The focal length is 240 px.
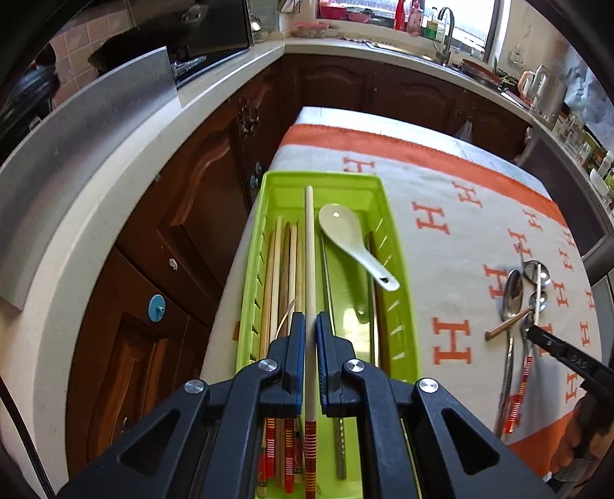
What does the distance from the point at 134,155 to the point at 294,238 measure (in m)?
0.182

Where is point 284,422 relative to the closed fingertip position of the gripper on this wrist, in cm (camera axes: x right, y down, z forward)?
(-1.5, 8.3, 1.1)

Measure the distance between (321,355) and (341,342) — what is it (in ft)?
0.043

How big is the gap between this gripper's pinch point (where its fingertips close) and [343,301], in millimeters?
75

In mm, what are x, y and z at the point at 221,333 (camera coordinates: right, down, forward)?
(-70, 61, 182)

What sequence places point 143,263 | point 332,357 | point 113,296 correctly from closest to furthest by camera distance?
1. point 332,357
2. point 113,296
3. point 143,263

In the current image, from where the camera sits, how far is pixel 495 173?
0.333 meters

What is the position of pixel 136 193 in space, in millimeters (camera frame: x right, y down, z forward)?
(-161, -64, 176)

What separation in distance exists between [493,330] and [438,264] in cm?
9.5

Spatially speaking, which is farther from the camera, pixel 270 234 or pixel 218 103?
pixel 218 103

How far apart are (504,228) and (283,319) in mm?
335

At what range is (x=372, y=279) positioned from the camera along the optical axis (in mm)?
206

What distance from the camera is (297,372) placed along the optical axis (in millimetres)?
78

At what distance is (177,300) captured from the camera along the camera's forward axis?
312mm

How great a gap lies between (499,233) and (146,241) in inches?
18.29

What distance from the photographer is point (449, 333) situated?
0.601ft

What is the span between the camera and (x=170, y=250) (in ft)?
0.933

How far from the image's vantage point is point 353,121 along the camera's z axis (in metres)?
0.384

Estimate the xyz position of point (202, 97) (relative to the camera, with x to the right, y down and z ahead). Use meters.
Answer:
(-0.140, -0.222, 0.242)

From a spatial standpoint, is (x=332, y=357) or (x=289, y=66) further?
(x=289, y=66)

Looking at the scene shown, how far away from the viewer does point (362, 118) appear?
1.294ft

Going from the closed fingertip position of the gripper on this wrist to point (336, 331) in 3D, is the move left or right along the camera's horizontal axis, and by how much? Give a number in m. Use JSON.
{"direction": "right", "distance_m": 0.026}

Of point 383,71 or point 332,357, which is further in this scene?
point 383,71

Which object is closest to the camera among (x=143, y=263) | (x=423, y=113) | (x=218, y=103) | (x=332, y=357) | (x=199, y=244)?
(x=332, y=357)

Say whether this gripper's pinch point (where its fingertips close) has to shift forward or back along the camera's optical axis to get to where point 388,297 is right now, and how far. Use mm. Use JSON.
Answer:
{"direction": "forward", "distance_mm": 55}

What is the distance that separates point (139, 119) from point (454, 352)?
0.431m

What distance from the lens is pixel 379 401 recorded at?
0.061 meters
